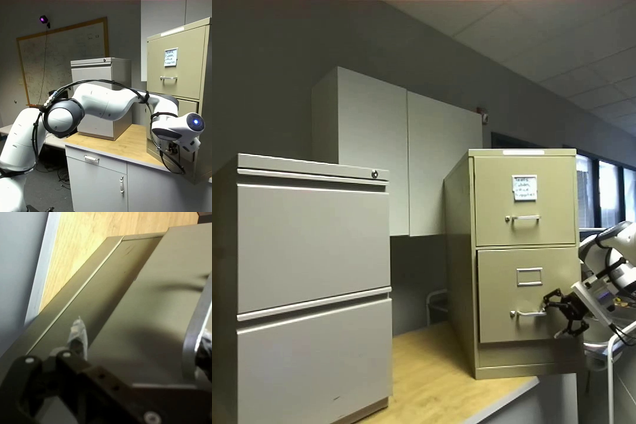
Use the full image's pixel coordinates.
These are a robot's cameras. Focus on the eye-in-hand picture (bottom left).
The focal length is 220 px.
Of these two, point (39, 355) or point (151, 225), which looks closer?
point (39, 355)

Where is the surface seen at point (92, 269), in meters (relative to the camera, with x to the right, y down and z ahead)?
(-0.022, -0.075, 0.332)

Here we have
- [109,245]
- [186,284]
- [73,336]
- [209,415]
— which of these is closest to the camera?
[209,415]

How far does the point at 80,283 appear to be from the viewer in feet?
1.030

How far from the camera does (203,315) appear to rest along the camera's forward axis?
146 millimetres

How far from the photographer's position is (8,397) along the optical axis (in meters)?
0.083

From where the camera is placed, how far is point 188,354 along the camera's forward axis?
137 millimetres

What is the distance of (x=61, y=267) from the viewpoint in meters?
0.328

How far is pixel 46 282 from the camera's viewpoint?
0.312 m

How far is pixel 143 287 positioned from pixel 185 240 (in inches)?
3.38

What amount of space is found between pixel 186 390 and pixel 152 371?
0.214 feet

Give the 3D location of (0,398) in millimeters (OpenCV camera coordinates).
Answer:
(-41, 31, 82)

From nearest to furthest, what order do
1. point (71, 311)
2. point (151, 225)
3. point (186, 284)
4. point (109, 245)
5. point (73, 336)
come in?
point (73, 336) → point (186, 284) → point (71, 311) → point (109, 245) → point (151, 225)

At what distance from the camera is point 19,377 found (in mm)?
95

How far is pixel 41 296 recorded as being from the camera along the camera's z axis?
1.018 feet

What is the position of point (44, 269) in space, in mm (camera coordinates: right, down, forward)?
(-89, -70, 307)

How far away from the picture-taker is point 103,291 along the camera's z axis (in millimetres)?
284

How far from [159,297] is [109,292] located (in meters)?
0.080

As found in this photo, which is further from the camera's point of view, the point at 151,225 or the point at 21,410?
the point at 151,225

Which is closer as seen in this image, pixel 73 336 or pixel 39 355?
pixel 73 336

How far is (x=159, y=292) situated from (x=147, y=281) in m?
0.025

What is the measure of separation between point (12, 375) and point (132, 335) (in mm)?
117
